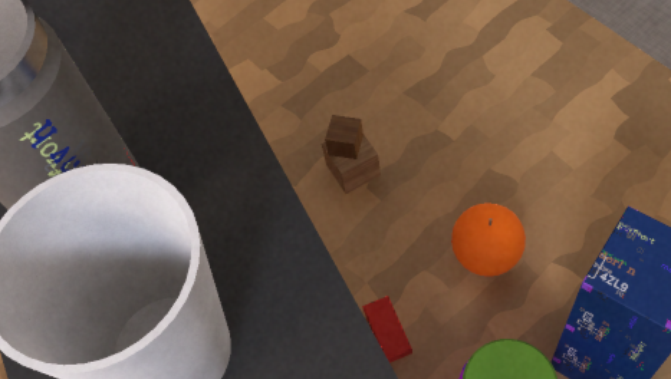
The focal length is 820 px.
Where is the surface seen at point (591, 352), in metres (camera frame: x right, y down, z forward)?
(0.191, 0.122, 0.610)

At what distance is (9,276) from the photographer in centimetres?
30.9

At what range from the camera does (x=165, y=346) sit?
28.9 cm

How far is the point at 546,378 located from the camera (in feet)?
1.931

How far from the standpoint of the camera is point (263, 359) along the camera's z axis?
1.231 ft

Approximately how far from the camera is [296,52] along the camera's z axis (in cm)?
88.3

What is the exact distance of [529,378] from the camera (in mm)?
590

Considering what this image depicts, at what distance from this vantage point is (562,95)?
0.820m

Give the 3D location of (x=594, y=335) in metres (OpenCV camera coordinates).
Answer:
(0.185, 0.104, 0.582)

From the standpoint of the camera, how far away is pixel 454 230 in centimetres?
71.5

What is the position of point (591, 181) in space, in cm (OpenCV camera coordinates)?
(24.2, -0.7, 77.0)

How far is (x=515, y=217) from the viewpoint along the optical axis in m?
0.707
